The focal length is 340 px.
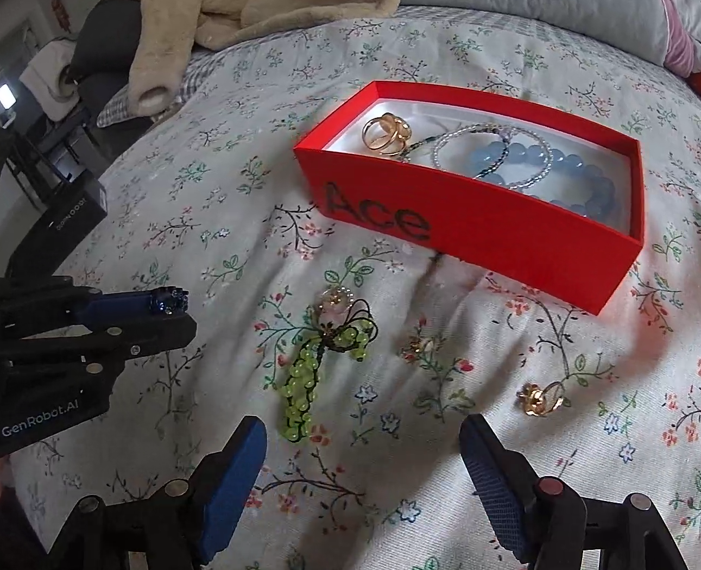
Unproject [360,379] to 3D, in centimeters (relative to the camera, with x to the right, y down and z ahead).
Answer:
(0.5, 4.4, 15.1)

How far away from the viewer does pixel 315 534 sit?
0.110m

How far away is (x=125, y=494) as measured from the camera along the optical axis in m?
0.129

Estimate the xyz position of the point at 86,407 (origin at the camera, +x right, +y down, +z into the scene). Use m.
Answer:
(-0.089, 0.036, 0.080)

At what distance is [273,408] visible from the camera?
5.83 inches

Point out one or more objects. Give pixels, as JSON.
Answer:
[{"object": "green beaded bracelet", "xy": [308, 375]}]

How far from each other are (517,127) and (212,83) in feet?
1.907

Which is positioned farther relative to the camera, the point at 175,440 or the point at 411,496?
the point at 175,440

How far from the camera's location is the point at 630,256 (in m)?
0.098

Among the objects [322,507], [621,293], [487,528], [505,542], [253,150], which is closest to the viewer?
[505,542]

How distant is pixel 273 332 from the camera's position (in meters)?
0.172

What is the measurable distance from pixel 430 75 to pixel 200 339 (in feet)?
1.214

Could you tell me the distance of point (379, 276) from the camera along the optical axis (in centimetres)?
17.9

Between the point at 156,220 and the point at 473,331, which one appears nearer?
the point at 473,331

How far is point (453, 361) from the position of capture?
0.454ft

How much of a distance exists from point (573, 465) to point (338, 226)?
7.21 inches

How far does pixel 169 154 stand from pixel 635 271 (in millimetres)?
451

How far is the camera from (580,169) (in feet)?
0.454
